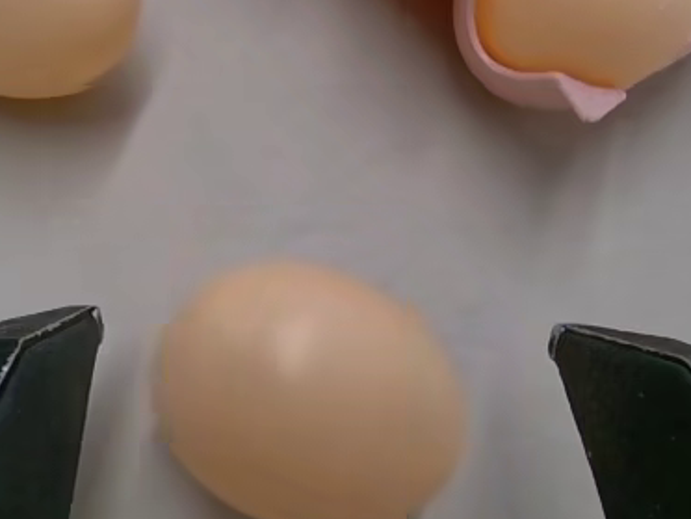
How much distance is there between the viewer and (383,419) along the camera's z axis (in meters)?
0.09

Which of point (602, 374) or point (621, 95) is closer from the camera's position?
point (602, 374)

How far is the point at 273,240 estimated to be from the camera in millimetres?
133

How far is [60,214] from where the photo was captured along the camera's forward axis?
0.12 metres

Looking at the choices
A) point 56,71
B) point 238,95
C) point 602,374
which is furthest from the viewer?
point 238,95

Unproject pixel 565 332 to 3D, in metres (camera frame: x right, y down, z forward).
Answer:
(0.030, 0.010, 0.102)

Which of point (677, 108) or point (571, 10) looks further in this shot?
point (677, 108)

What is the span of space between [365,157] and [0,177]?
0.07 metres

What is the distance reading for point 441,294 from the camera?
0.453ft

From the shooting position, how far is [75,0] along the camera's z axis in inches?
4.40

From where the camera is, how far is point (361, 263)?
13.6 cm

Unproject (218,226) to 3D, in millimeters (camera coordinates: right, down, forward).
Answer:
(-23, -6, 131)

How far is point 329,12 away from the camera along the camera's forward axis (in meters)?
0.16

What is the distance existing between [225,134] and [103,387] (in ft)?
0.18

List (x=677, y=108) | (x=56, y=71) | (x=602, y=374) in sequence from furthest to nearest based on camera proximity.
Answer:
(x=677, y=108) > (x=56, y=71) > (x=602, y=374)

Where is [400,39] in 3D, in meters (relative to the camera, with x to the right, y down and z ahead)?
(0.011, -0.047, 0.163)

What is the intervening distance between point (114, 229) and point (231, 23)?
53mm

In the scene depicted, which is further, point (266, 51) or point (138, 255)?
point (266, 51)

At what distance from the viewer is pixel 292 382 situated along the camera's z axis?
0.09 meters

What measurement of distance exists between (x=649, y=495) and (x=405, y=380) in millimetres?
31

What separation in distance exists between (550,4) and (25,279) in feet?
0.34

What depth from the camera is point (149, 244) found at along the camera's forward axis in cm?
12.5

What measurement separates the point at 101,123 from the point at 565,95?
8.7 centimetres
